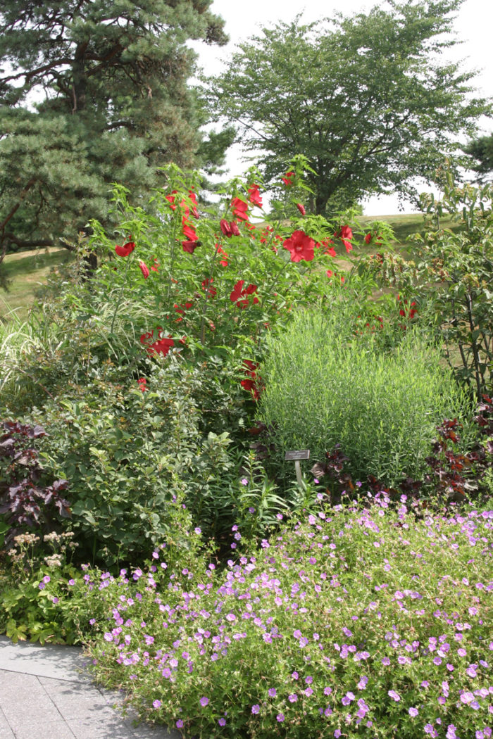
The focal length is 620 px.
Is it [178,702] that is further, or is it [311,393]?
[311,393]

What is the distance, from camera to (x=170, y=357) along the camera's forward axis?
358 cm

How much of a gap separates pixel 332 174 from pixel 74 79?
8.36m

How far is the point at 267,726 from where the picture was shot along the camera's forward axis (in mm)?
1793

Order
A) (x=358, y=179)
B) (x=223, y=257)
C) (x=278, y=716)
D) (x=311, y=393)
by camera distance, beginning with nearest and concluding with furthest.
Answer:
(x=278, y=716) → (x=311, y=393) → (x=223, y=257) → (x=358, y=179)

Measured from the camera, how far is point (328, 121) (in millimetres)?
17062

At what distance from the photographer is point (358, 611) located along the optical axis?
2.01 metres

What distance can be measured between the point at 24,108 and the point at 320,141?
8.57 metres

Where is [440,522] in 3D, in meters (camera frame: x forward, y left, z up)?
(2.68, -0.83, -0.66)

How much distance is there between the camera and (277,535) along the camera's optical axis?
2.79 metres

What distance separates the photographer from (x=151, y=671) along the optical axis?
6.88ft

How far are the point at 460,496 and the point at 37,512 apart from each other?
2.11m

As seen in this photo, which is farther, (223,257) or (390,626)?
(223,257)

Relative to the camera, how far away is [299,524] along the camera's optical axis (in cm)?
277

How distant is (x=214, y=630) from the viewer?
2172 millimetres

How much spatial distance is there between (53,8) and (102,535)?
13237 millimetres

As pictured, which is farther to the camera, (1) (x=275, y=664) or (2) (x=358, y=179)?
(2) (x=358, y=179)

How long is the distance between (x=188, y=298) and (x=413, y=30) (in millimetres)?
15607

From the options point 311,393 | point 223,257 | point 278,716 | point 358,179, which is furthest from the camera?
point 358,179

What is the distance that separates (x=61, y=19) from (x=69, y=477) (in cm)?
1304

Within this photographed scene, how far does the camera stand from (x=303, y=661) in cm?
190

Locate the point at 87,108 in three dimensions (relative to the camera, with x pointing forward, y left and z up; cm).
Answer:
(1317, 336, 552)

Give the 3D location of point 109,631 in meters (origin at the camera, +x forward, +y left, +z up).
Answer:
(2.44, 0.54, -1.03)
